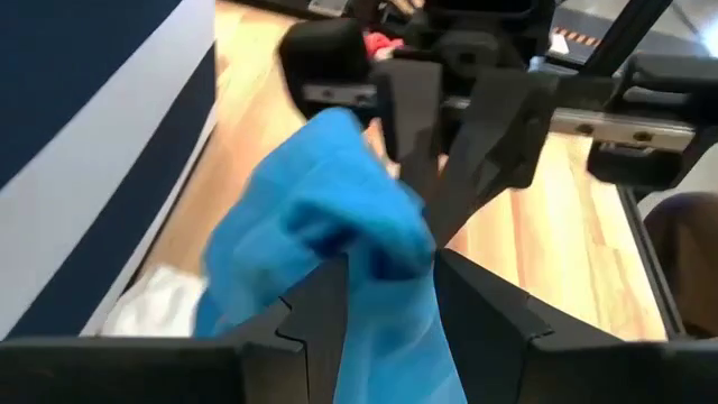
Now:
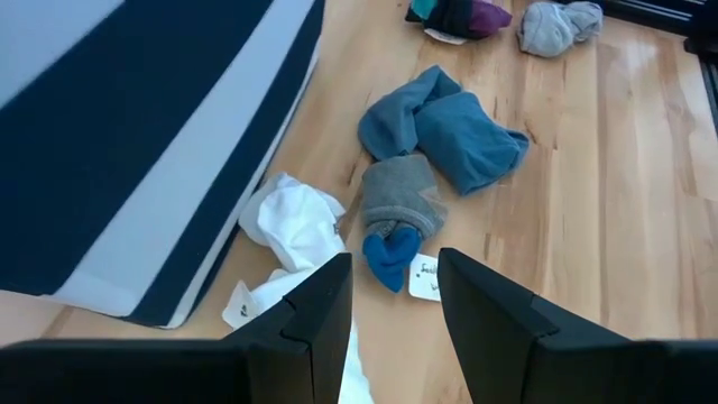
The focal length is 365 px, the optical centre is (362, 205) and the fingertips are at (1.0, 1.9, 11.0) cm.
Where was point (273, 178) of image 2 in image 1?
[148, 274]
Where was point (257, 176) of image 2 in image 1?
[129, 272]
